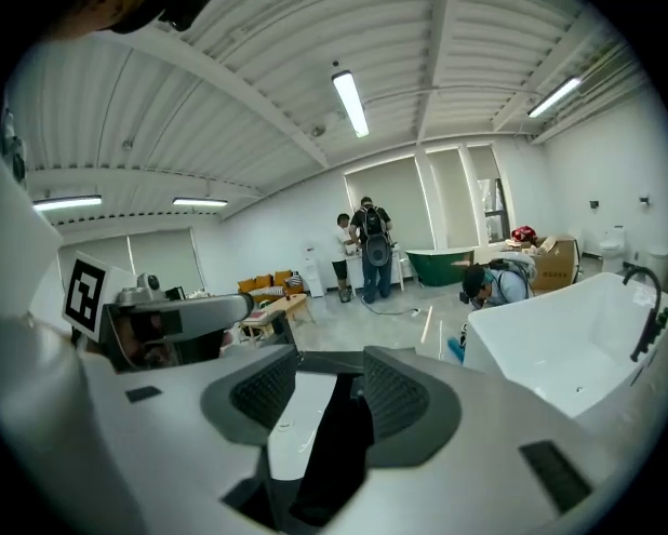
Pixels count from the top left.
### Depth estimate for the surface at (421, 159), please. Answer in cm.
I'd say 278.8 cm.

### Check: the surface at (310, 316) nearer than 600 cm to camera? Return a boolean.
true

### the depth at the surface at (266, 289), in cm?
That's 394.8 cm.

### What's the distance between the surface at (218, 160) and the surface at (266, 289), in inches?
Roughly 118.6 in in a straight line.

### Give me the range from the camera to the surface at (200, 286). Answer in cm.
Roughly 386.7 cm.

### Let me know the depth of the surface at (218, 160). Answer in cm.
The depth is 205.5 cm.

